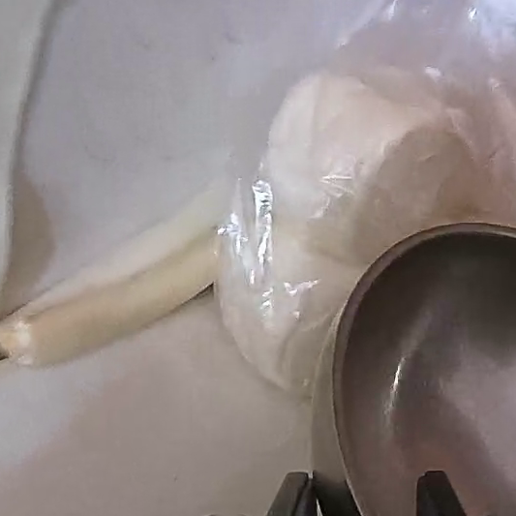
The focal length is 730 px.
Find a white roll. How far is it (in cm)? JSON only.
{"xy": [118, 299], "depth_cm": 30.2}
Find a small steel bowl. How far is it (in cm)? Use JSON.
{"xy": [515, 386], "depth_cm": 19.1}
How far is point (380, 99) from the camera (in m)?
0.270
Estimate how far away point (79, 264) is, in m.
0.295
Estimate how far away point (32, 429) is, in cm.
25.7
